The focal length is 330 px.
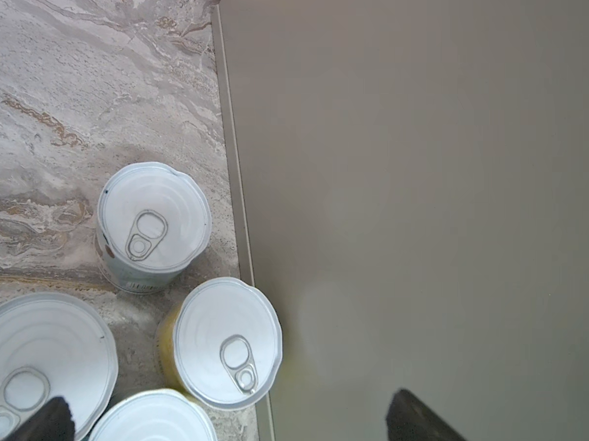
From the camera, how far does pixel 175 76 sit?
1.075 feet

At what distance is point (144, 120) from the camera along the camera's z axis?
29.0 cm

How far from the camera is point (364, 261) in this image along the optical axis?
7.18 inches

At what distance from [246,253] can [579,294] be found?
0.698 feet

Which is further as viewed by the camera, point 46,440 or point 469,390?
point 469,390

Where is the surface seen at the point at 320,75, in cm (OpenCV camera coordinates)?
(1.4, -8.5, 21.6)

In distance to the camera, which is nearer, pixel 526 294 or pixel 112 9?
pixel 526 294

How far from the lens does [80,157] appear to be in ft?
0.801

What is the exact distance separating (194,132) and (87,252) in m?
0.151

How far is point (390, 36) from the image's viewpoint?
0.173 m

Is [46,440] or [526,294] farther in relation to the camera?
[526,294]

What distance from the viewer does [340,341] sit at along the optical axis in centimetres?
19.4

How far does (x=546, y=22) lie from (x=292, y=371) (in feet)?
0.672

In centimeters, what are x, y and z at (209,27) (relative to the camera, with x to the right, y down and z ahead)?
(-10.4, -21.4, 38.0)

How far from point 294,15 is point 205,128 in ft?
0.433

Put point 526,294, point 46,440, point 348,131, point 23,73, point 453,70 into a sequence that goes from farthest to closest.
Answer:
point 23,73 > point 348,131 > point 453,70 > point 526,294 > point 46,440

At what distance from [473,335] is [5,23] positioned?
39.2 centimetres

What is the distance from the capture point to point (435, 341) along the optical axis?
150 mm

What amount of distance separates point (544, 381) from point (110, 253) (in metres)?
0.204

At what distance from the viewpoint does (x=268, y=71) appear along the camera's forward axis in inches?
10.74

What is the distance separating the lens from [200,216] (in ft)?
0.731

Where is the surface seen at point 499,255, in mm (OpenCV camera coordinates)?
(69, 12, 132)

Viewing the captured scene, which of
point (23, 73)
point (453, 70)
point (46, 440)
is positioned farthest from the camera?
point (23, 73)
